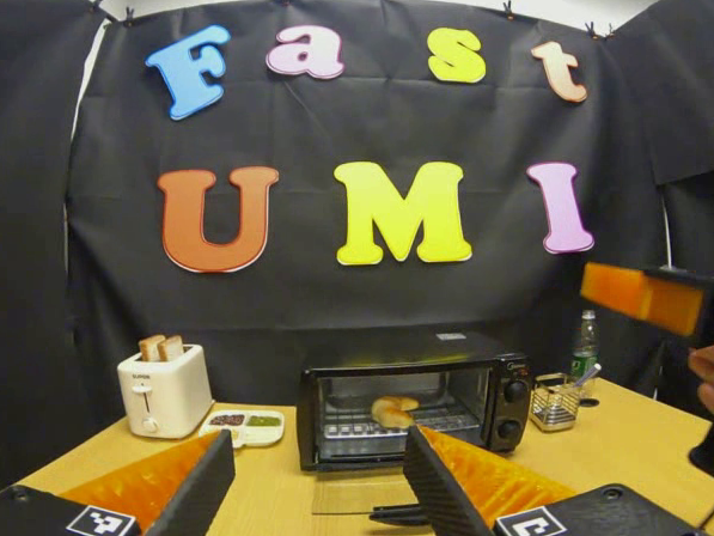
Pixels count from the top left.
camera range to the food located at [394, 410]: 0.549 m
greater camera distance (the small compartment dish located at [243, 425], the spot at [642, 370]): The spot at [642, 370]
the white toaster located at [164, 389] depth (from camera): 0.543 m
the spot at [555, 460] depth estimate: 0.449 m
